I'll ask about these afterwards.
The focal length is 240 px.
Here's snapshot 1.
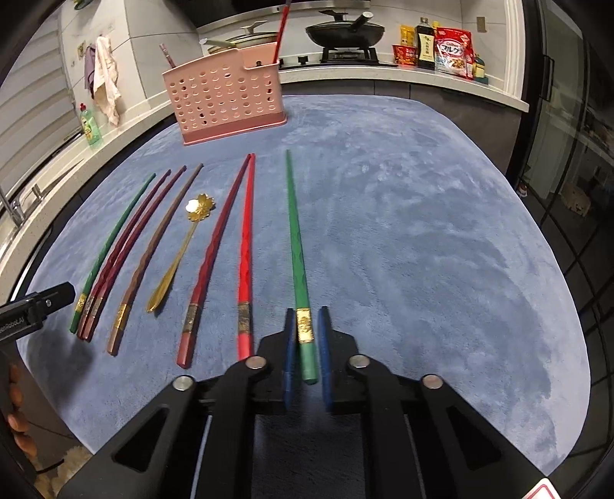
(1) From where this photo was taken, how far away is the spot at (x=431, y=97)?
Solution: 576 mm
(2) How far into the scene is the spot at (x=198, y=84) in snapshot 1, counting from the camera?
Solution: 261 mm
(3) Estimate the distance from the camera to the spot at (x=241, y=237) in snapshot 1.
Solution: 173 mm
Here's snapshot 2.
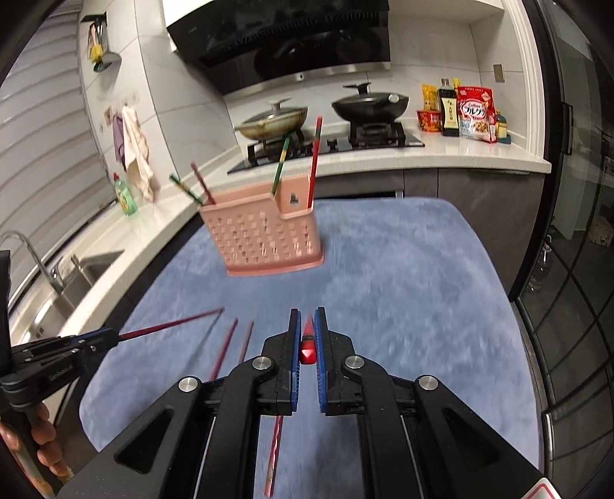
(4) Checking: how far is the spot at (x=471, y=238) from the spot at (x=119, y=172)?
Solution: 1324 mm
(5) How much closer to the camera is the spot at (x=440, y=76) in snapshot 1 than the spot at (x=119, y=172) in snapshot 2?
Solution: 292 mm
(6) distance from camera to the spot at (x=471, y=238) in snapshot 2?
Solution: 377 mm
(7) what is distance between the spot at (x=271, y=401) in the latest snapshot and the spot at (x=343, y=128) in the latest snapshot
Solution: 1274 mm
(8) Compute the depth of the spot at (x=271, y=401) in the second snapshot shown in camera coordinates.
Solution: 62 mm
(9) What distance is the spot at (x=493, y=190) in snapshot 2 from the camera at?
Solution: 633 mm
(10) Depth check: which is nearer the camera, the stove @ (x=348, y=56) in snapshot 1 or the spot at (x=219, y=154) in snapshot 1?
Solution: The spot at (x=219, y=154) in snapshot 1
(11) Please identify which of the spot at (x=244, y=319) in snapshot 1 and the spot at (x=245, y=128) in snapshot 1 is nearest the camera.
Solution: The spot at (x=244, y=319) in snapshot 1
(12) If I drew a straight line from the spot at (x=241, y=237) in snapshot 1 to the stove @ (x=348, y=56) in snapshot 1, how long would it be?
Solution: 979 mm
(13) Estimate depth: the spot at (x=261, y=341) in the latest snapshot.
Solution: 308 mm
